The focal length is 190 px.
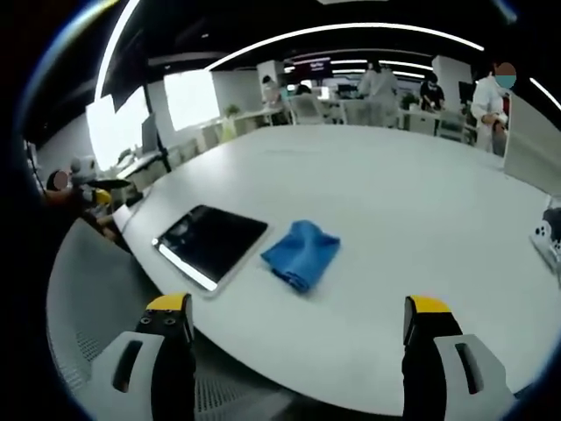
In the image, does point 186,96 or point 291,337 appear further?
point 186,96

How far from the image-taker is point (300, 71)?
7.876 ft

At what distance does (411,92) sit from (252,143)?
20.865 ft

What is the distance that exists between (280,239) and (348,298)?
5.50 inches

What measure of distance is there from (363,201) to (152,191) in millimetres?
767

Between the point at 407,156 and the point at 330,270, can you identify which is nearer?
the point at 330,270

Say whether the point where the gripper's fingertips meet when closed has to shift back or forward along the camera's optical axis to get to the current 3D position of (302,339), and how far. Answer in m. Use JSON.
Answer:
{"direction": "forward", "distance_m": 0.032}

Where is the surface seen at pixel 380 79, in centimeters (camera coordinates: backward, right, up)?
(-165.3, 115.2, 170.6)

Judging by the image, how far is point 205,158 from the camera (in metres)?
0.84

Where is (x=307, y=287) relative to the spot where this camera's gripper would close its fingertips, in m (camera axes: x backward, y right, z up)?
(-0.065, 0.009, -0.024)

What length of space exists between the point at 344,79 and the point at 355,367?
23.641ft

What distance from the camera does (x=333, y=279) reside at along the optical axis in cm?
21.7

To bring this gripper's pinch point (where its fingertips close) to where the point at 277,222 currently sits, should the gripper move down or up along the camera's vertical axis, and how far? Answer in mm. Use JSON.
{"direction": "up", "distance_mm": 42}

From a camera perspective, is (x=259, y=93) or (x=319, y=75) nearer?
(x=319, y=75)

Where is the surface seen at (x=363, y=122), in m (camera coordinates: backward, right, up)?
(-1.549, 0.725, 0.906)

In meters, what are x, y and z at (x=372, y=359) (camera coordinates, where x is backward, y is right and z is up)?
(-0.127, 0.081, -0.141)

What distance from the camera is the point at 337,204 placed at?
34.5 centimetres

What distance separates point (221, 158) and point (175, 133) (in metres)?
4.92

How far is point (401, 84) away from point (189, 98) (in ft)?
22.16

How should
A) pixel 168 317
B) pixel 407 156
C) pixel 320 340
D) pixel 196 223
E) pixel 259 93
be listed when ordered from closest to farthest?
pixel 168 317 < pixel 320 340 < pixel 196 223 < pixel 407 156 < pixel 259 93

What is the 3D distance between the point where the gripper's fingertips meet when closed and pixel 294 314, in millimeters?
80

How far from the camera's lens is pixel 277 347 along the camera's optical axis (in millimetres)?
155

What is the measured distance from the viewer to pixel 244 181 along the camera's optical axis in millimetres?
496

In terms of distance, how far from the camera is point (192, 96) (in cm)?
415.6

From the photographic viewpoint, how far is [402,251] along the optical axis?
0.23 meters

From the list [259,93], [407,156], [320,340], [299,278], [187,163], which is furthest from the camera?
[259,93]

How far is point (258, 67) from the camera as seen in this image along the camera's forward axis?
5.36 m
